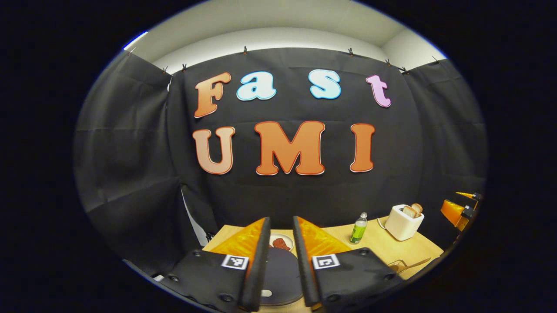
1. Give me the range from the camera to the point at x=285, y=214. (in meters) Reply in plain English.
Seen from the camera, the point at x=285, y=214 lies at a depth of 0.758 m.
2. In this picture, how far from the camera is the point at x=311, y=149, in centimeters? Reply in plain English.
In camera coordinates, the point at x=311, y=149 has a depth of 67.6 cm.
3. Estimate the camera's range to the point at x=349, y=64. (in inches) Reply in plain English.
In this image, the depth of the point at x=349, y=64 is roughly 23.3 in.
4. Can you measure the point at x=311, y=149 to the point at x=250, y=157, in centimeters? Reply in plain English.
From the point at x=311, y=149 to the point at x=250, y=157 it is 32.5 cm.
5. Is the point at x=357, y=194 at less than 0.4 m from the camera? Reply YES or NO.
NO.
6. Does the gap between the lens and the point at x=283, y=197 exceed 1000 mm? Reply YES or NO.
NO.
